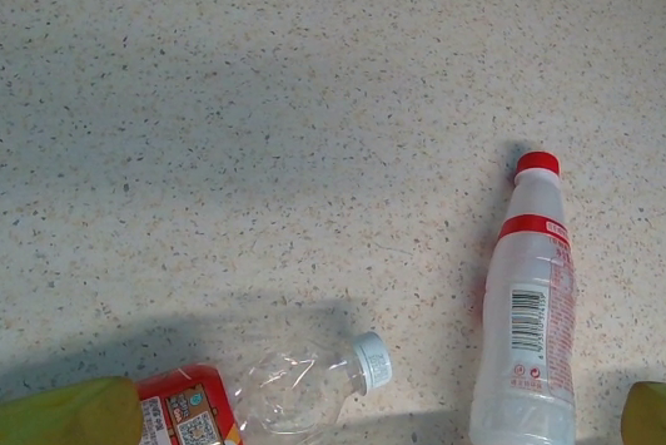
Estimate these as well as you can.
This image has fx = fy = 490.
### Given that the crushed white-capped bottle @ (273, 391) won't move, must the red-capped white bottle @ (530, 316) go left or right to reach it?
Options: right | left
left

### The red-capped white bottle @ (530, 316) doesn't move. Which direction in the frame, up or down, does the crushed white-capped bottle @ (273, 391) have to travel to reach it?
Options: up | down
up

### Moving forward 300mm, would the gripper's fingertips stop short of the crushed white-capped bottle @ (273, 391)?
Options: No | Yes
No

